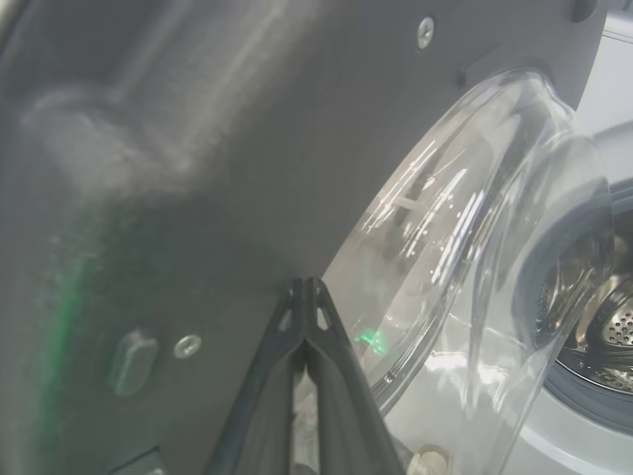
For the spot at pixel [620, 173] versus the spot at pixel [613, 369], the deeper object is the spot at pixel [613, 369].
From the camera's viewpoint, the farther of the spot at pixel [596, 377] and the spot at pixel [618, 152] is the spot at pixel [596, 377].
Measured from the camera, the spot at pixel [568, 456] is 16.8 inches away.
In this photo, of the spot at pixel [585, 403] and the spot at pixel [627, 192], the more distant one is the spot at pixel [585, 403].
